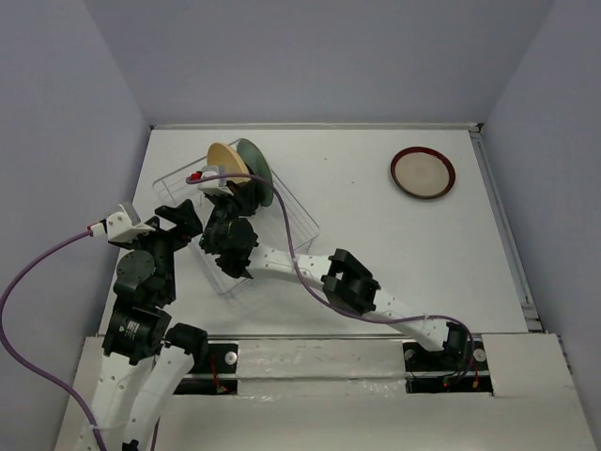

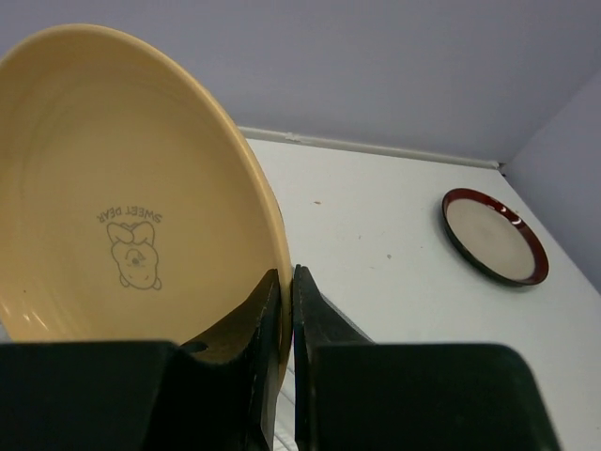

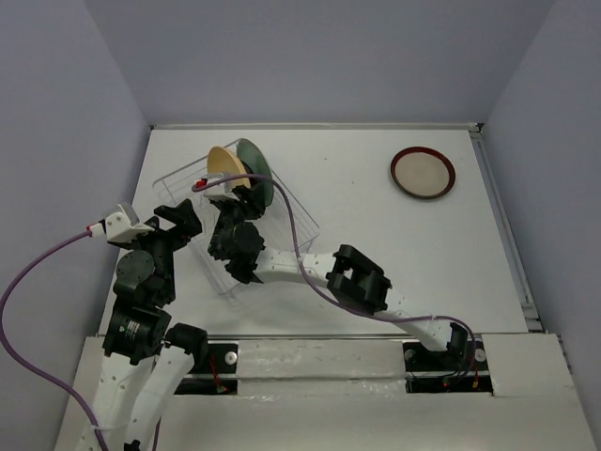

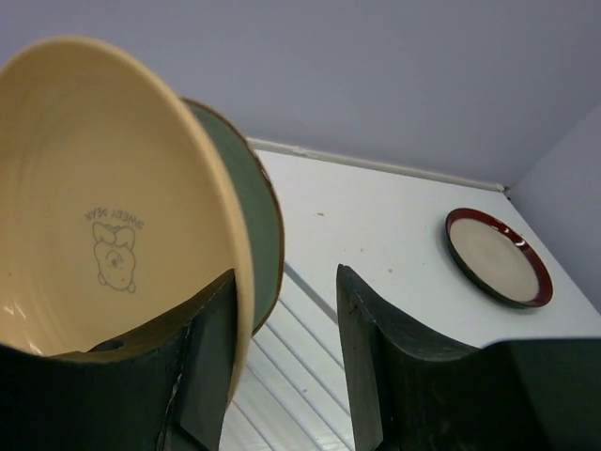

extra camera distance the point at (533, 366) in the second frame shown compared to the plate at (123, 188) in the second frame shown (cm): 30.3
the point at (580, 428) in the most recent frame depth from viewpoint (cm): 3.0
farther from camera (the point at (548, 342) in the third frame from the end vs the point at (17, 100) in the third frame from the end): point at (548, 342) in the third frame from the end
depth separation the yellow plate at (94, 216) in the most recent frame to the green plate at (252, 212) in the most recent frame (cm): 5.2
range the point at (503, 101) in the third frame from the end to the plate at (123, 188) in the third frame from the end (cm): 74.8
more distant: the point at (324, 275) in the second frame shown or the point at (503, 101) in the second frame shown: point at (503, 101) in the second frame shown
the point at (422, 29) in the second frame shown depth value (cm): 54.7
